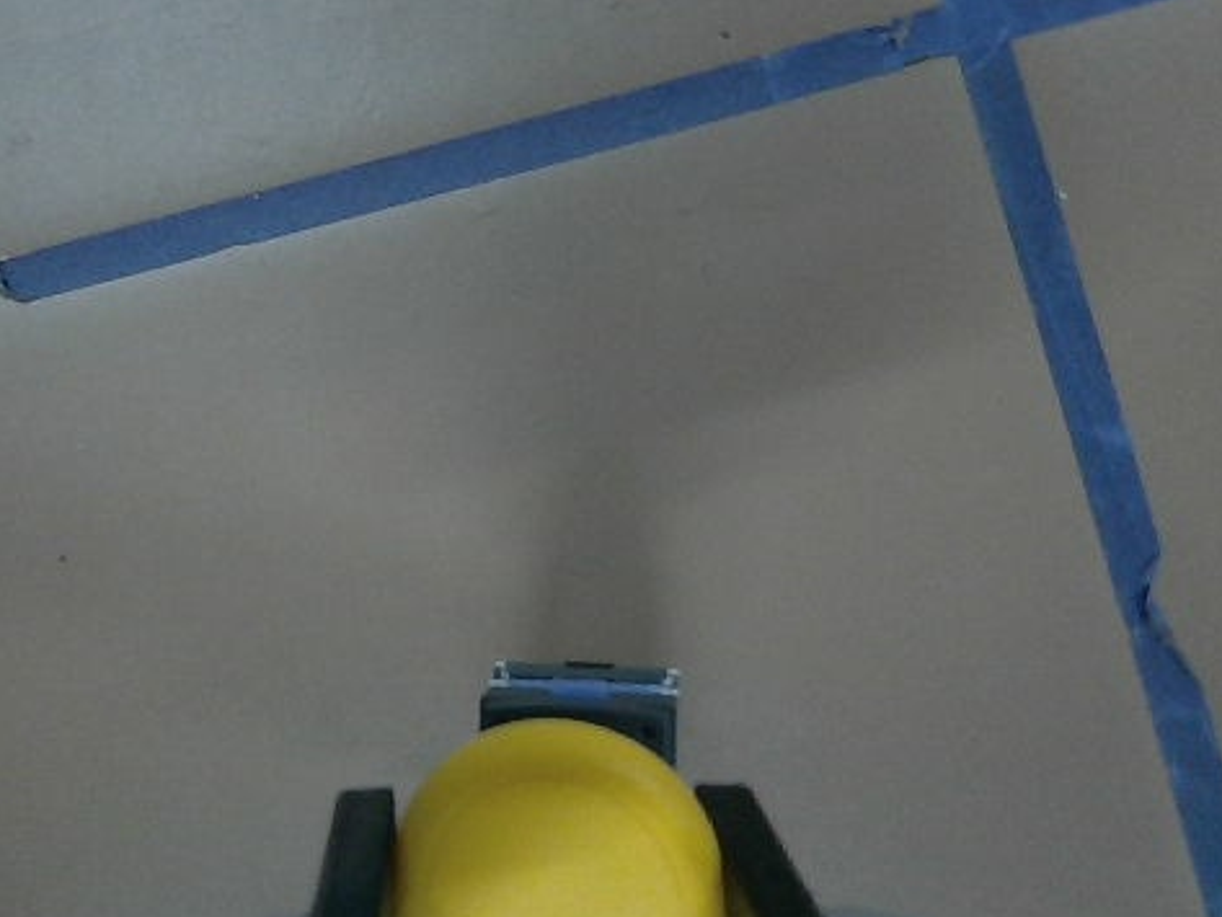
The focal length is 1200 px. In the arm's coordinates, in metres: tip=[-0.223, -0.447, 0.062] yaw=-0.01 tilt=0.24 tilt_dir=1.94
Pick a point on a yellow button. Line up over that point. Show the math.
Yellow button: pixel (561, 907)
Where the gripper would land: (543, 863)
Offset right in the image ≈ 0.003 m
Offset up in the image ≈ -0.001 m
Image right, in the arm's axes = (cos(yaw), sin(yaw)) = (cos(-0.01), sin(-0.01)) = (1.000, -0.010)
Image up, in the arm's axes = (-sin(yaw), cos(yaw)) = (0.010, 1.000)
Move = offset right * image right + offset up * image up = 0.003 * (1.000, -0.010) + (-0.001) * (0.010, 1.000) = (0.003, -0.001) m
Target = tip + move = (-0.223, -0.447) + (0.003, -0.001) = (-0.220, -0.448) m
Length of the move = sqrt(0.003^2 + (-0.001)^2) = 0.003 m
Already lined up (within 0.02 m)? 0.003 < 0.02, so yes
